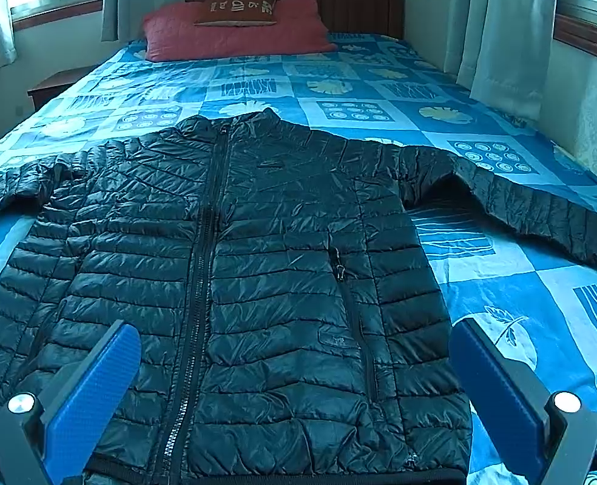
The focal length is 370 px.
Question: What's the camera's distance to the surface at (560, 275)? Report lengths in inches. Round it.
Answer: 16 in

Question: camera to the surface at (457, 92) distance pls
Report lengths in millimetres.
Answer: 1019 mm

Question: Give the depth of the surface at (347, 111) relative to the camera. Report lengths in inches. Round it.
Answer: 32 in

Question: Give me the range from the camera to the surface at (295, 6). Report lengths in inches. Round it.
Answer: 58 in

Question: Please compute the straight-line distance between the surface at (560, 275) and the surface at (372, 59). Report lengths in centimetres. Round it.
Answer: 124 cm

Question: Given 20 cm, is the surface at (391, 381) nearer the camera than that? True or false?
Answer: false

